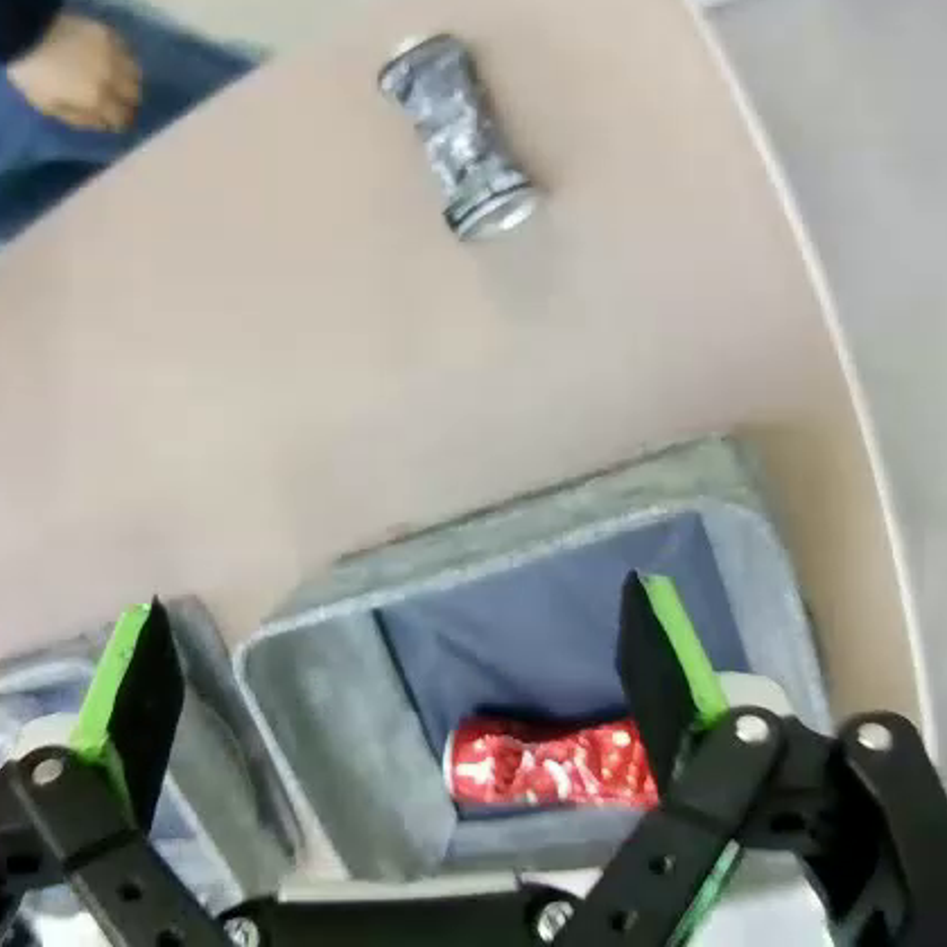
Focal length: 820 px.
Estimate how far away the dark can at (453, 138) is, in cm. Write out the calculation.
Real span ≈ 4.3 cm
Edges: (426, 152), (499, 116)
Span in the image = √((499 − 426)² + (152 − 116)²) = 81 px
Distance = focal length × real span / span in the image = 820 × 4.3 / 81 = 43.5 cm
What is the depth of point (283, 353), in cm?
51.1
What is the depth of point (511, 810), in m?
0.474
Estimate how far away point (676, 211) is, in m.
0.400
